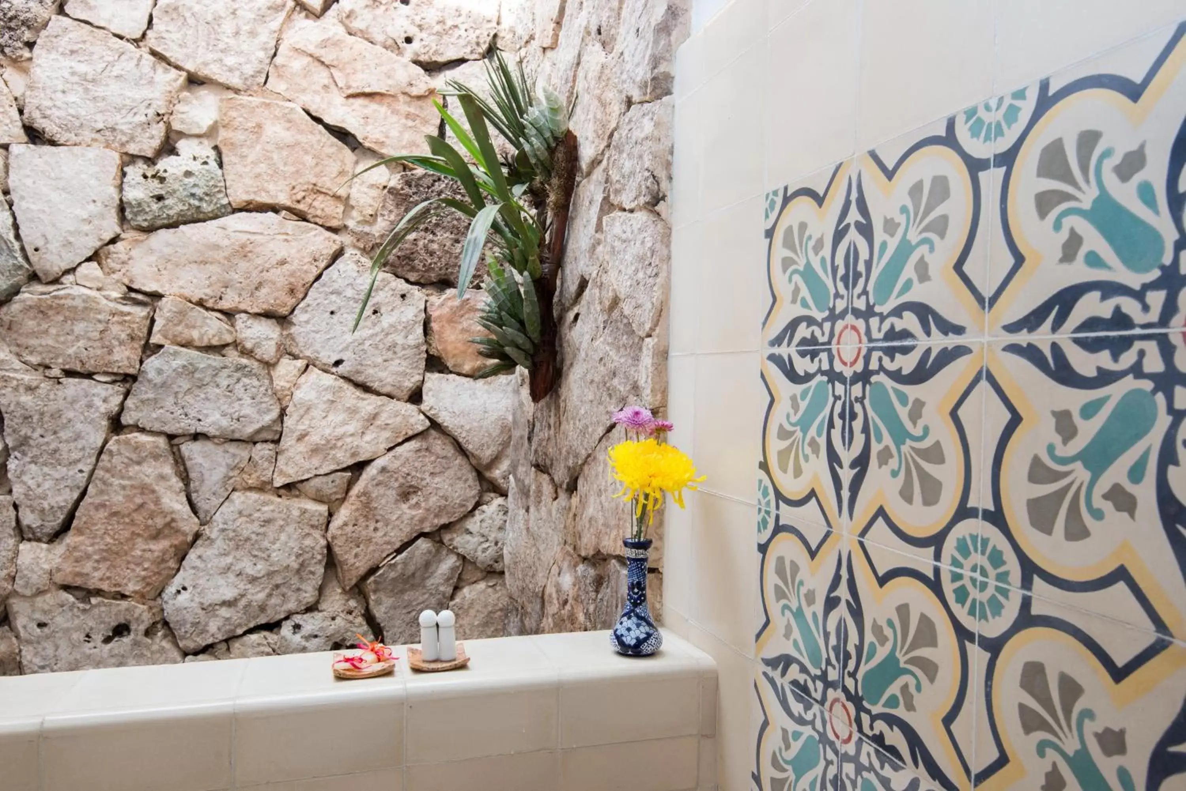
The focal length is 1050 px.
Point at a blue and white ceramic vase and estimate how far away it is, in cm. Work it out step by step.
Location: (636, 610)
Opposite edges: (636, 656), (637, 541)
Size in the image = √((637 − 636)² + (656 − 541)²) = 115 px
Actual size ≈ 14.7 cm
Distance = focal length × actual size ÷ size in the image = 1050 × 14.7 ÷ 115 = 134.2 cm
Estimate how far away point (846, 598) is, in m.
1.068
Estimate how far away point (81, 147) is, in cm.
192.0
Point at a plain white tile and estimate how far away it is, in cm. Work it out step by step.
Location: (731, 132)
Opposite edges: (721, 208), (743, 52)
Size in the image = √((743 − 721)² + (208 − 52)²) = 158 px
Actual size ≈ 19.3 cm
Distance = focal length × actual size ÷ size in the image = 1050 × 19.3 ÷ 158 = 128.3 cm
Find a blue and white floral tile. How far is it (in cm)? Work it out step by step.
Location: (914, 443)
Opposite edges: (900, 549), (926, 345)
Size in the image = √((926 − 900)² + (549 − 345)²) = 206 px
Actual size ≈ 19.2 cm
Distance = focal length × actual size ÷ size in the image = 1050 × 19.2 ÷ 206 = 97.9 cm
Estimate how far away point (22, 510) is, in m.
1.900
